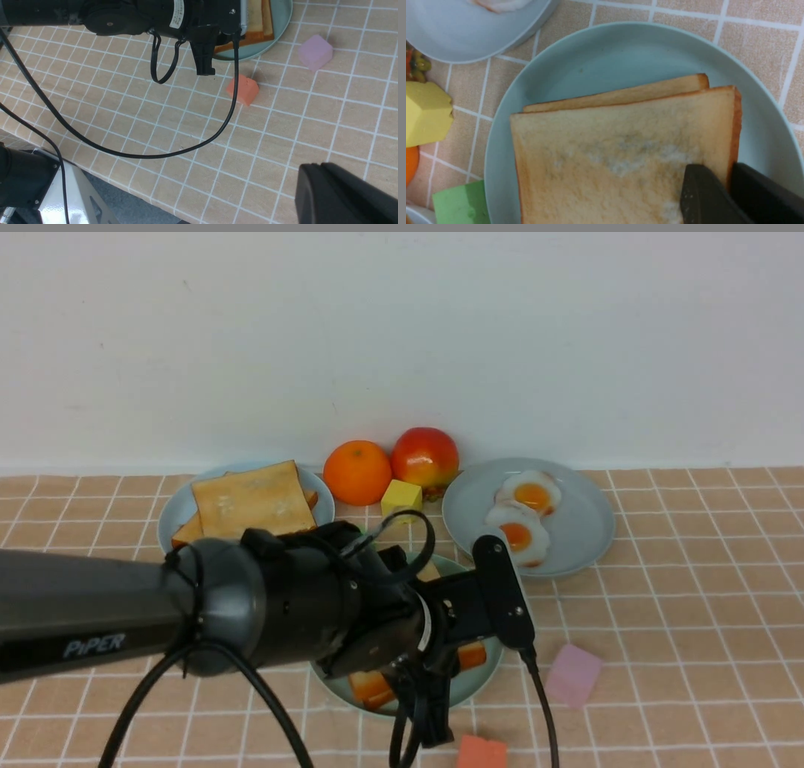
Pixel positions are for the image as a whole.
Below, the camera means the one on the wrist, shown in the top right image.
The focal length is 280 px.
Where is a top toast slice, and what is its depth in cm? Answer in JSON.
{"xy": [623, 149], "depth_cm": 12.2}
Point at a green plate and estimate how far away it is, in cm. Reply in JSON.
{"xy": [623, 46], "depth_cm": 17.0}
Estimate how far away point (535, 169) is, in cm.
14.4
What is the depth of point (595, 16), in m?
0.200
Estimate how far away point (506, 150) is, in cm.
20.5
